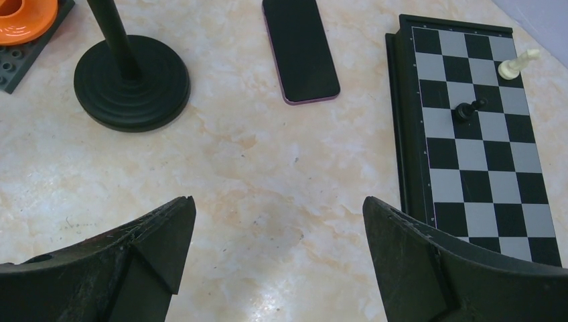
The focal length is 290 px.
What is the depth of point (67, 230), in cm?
27.7
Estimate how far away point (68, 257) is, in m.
0.072
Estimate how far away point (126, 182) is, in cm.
29.5
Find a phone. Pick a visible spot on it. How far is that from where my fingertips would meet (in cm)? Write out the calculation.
Where the fingertips would meet: at (276, 203), depth ≈ 14.9 cm
Phone: at (295, 26), depth ≈ 36.1 cm
Forward = object depth − fingertip depth = 36.1 − 14.9 = 21.2 cm
Right of the fingertips ≈ 1.8 cm
Down from the fingertips ≈ -19.1 cm
Total distance = √(forward² + right² + down²) = √(21.2² + 1.8² + (-19.1)²) = 28.6 cm
